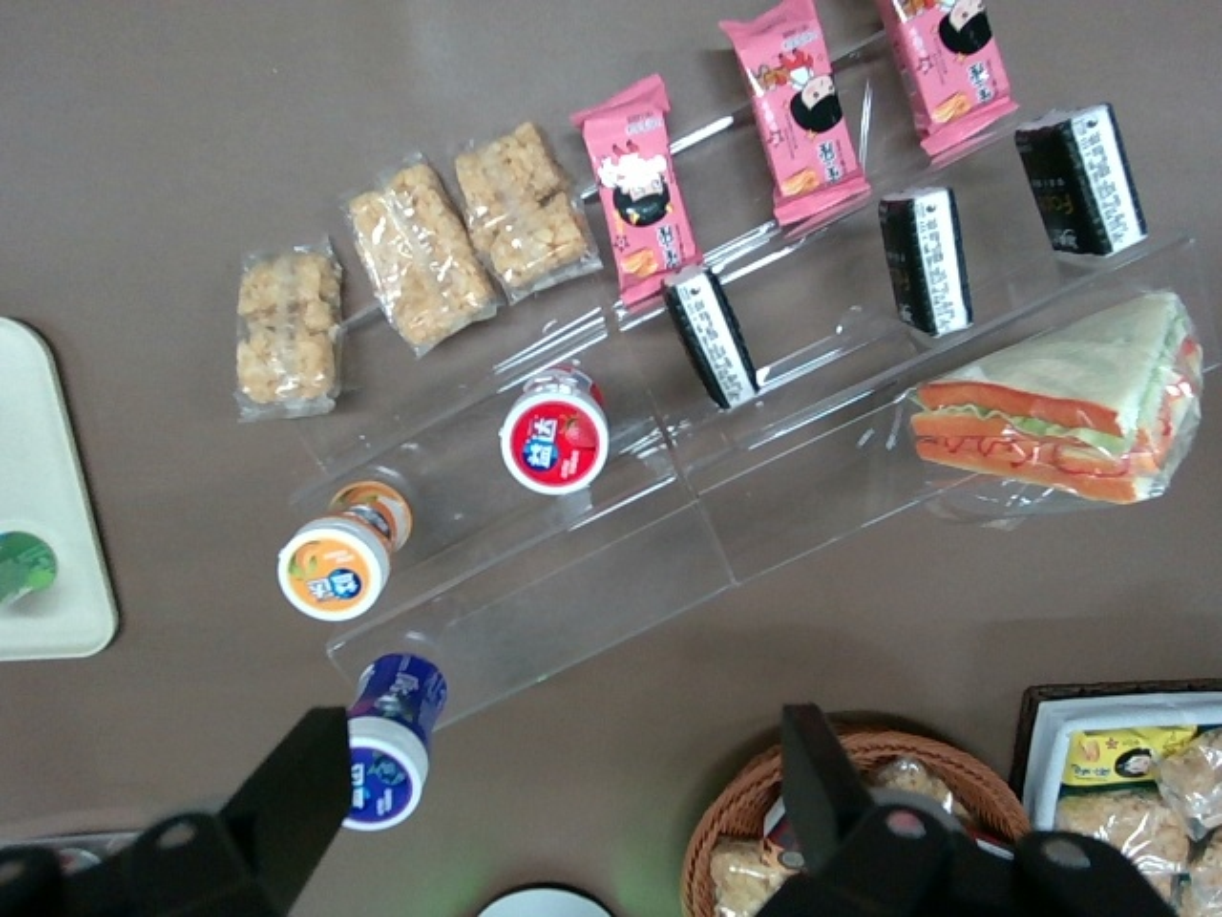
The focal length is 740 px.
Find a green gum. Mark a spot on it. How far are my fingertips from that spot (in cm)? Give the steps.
Where the fingertips would meet: pixel (573, 712), depth ≈ 15.5 cm
Green gum: pixel (23, 566), depth ≈ 53.5 cm
Forward = object depth − fingertip depth = 53.5 − 15.5 = 38.0 cm
Right of the fingertips ≈ -42.7 cm
Down from the fingertips ≈ 2.5 cm
Straight-line distance = √(forward² + right² + down²) = √(38.0² + (-42.7)² + 2.5²) = 57.2 cm
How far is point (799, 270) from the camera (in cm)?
51.8
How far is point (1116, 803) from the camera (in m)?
0.596
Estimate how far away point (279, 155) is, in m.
0.489
